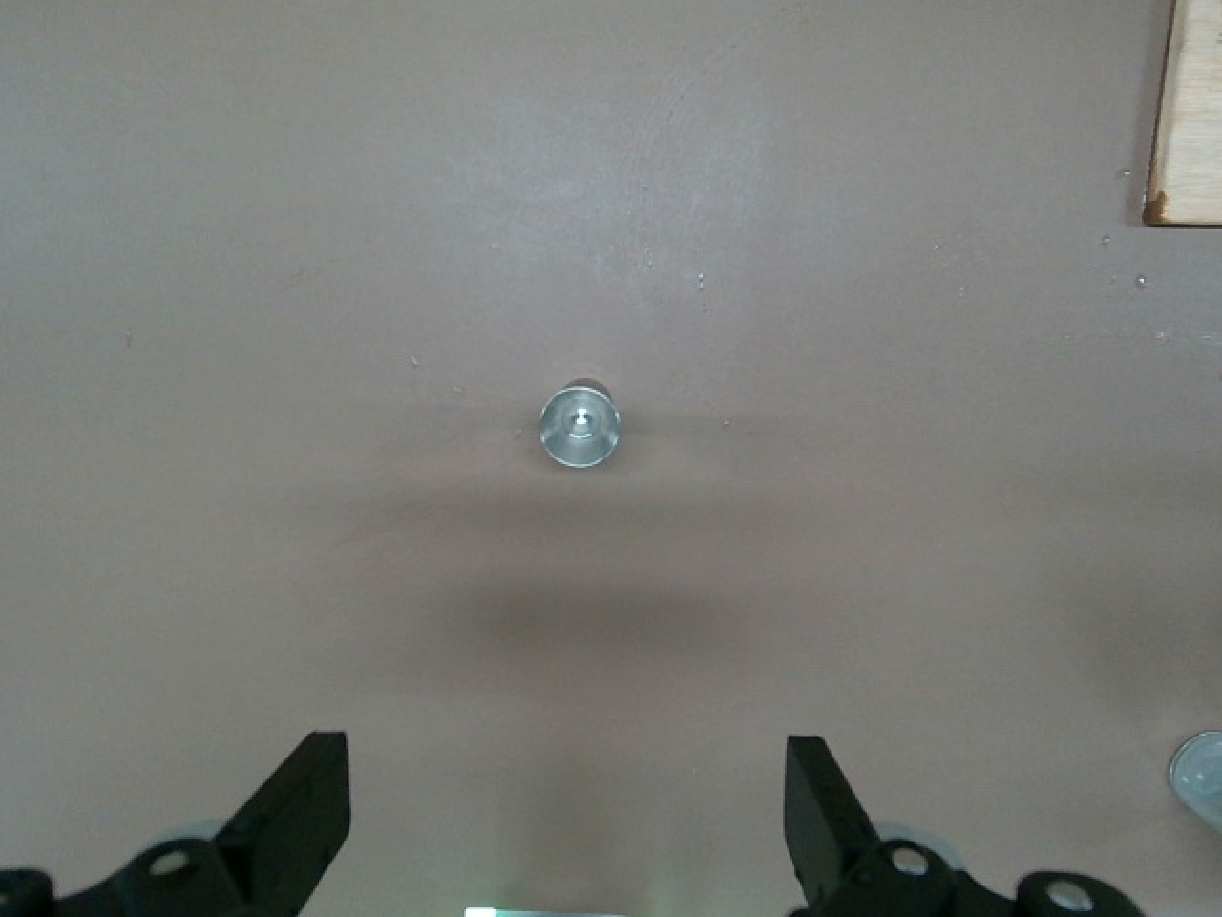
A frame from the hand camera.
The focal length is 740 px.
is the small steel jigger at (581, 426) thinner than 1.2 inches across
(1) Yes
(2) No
2
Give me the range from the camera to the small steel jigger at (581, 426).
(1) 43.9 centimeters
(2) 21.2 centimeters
1
